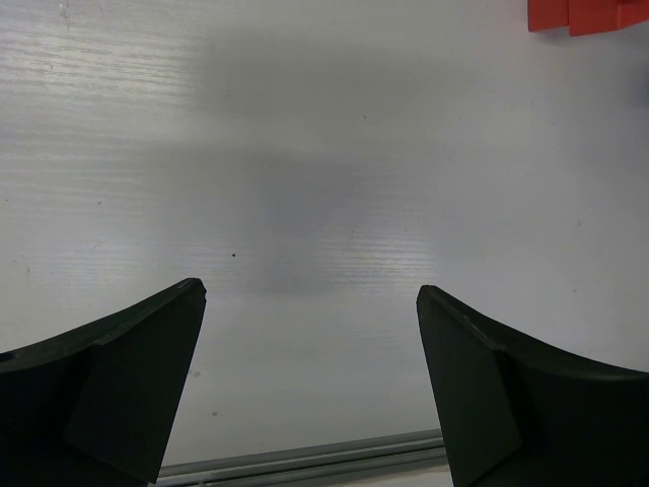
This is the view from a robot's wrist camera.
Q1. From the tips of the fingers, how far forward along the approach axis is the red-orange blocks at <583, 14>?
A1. 14.4 centimeters.

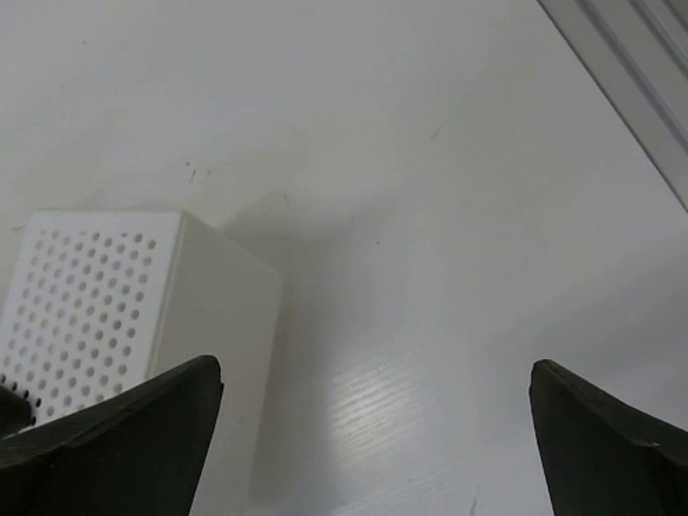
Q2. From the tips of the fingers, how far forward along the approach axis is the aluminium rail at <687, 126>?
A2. 24.2 centimeters.

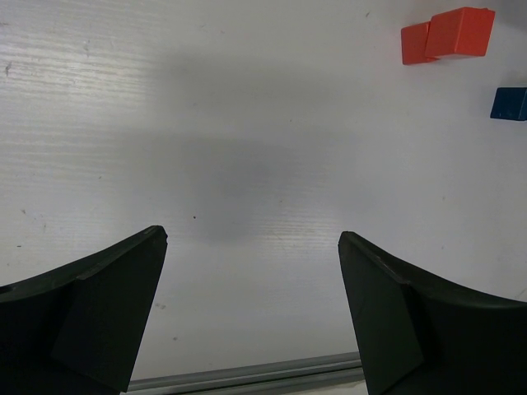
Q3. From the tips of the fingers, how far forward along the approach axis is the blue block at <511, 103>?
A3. 18.9 centimeters.

